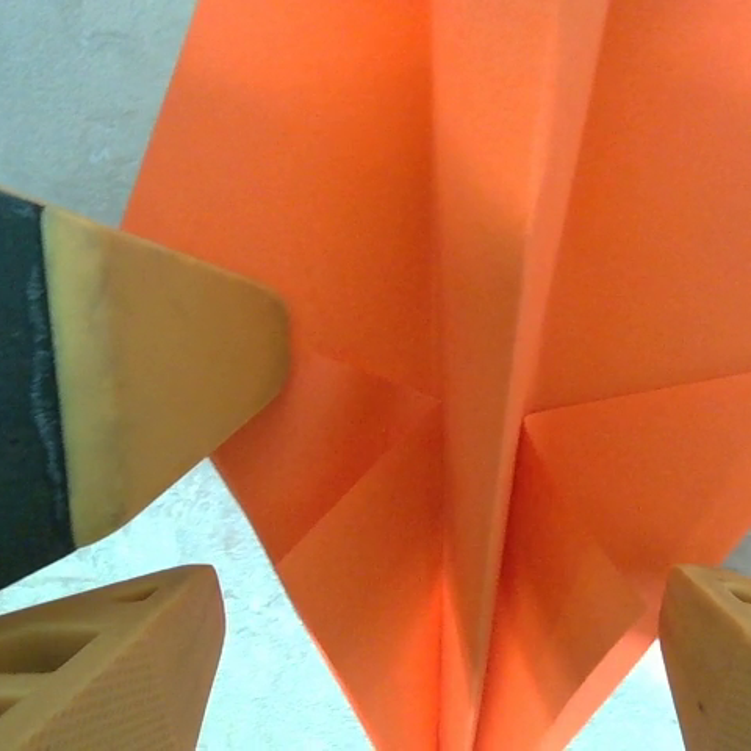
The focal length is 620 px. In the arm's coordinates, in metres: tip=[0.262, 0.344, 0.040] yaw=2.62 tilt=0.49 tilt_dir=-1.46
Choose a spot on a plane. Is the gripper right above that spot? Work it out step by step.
Plane: pixel (676, 235)
Spot straight below the gripper: (455, 575)
Error right in the image: about 0.032 m
Error up in the image: about 0.054 m
Image right, in the arm's axes = (cos(yaw), sin(yaw)) = (cos(2.62), sin(2.62)) = (-0.867, 0.498)
Image up, in the arm's axes = (-sin(yaw), cos(yaw)) = (-0.498, -0.867)
Move = error right * image right + error up * image up = 0.032 * (-0.867, 0.498) + 0.054 * (-0.498, -0.867) = (-0.055, -0.031) m
Goal = tip + move = (0.262, 0.344) + (-0.055, -0.031) = (0.207, 0.313) m
Distance to move = sqrt((-0.055)^2 + (-0.031)^2) = 0.063 m
Lined up (within 0.02 m)? 0.063 >= 0.02, so no
